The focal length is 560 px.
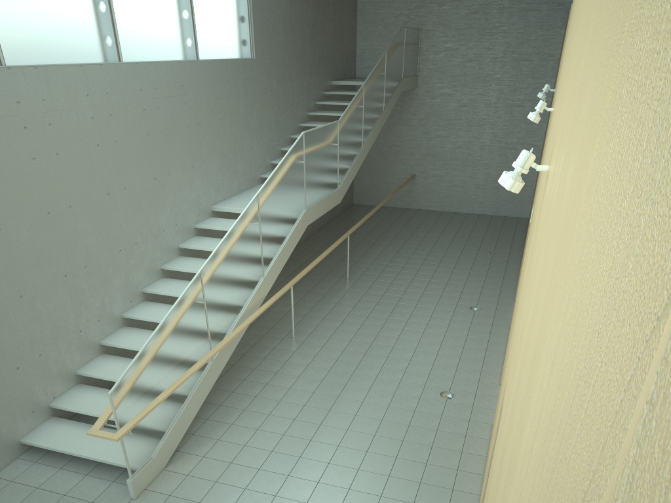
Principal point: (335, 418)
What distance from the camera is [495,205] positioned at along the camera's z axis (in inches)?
564

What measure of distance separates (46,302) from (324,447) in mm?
3306

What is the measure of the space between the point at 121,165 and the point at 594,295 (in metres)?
7.31

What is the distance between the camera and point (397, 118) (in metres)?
14.0

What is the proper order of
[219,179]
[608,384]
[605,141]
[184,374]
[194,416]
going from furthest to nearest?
[219,179] > [194,416] > [184,374] > [605,141] > [608,384]

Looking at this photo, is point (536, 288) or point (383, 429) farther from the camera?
point (383, 429)

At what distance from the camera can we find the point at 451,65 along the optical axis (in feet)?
42.7

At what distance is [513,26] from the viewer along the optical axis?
12289mm

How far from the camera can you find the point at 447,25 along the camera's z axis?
12653 millimetres

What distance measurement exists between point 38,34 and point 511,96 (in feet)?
36.3

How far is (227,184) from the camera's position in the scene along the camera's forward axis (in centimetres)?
890

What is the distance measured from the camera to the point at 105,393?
6.34m

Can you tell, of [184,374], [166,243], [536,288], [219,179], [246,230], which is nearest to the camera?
[536,288]

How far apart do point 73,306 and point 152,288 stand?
132 centimetres

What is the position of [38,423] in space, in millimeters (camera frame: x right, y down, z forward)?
(-3230, 58, 6064)

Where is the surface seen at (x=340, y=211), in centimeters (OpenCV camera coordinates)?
(13, -538, 1453)

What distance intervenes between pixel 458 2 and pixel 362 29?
225 centimetres

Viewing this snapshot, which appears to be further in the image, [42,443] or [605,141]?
[42,443]

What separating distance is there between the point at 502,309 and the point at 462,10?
26.1 ft

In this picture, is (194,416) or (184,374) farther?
(194,416)

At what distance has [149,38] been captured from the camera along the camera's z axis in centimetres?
668

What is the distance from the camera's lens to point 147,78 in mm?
6710

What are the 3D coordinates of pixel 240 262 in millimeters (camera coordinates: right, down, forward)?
(-1119, -1829, 6532)
